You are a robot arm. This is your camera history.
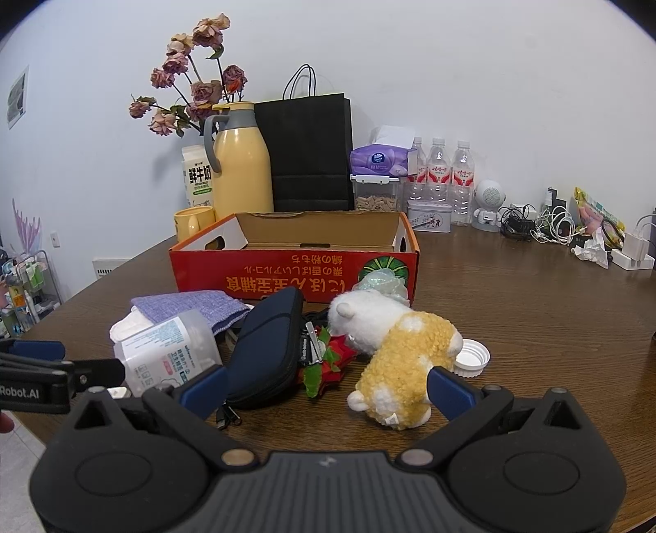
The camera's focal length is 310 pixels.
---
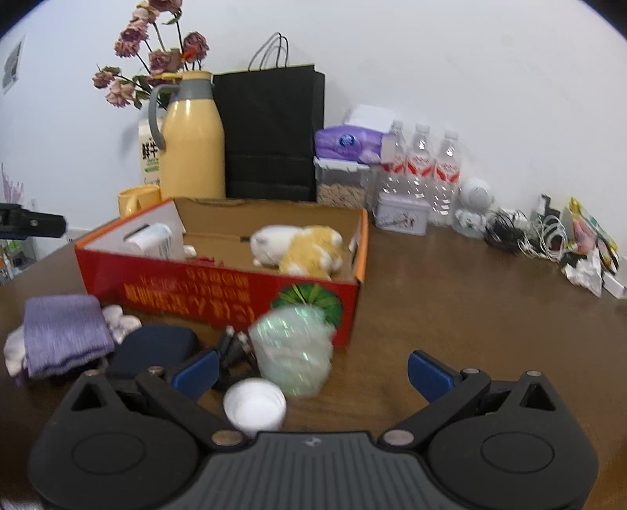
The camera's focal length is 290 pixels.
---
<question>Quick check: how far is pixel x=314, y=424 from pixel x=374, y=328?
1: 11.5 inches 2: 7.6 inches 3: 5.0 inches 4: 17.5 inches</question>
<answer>3</answer>
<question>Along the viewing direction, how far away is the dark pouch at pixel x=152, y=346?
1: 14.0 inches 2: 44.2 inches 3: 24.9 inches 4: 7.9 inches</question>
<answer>4</answer>
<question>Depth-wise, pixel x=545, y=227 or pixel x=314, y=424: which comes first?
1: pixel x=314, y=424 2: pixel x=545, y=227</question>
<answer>1</answer>
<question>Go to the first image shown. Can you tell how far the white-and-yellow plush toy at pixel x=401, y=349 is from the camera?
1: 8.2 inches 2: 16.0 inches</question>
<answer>1</answer>
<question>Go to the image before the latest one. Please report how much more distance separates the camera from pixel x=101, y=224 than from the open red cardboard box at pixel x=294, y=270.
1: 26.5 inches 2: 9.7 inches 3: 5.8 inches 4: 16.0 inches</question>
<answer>1</answer>
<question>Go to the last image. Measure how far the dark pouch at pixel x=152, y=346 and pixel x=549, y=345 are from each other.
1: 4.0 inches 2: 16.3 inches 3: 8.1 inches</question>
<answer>2</answer>
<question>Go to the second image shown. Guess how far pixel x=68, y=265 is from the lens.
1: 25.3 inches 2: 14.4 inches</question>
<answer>2</answer>
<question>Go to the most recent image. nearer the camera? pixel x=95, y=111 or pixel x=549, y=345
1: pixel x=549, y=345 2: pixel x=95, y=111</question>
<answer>1</answer>
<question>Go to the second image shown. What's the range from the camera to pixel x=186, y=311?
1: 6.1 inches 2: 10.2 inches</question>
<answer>2</answer>
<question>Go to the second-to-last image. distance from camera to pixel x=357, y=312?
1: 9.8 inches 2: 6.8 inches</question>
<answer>1</answer>
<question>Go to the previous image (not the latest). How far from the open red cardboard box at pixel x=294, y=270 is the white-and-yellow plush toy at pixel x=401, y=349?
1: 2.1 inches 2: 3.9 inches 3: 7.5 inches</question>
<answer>3</answer>
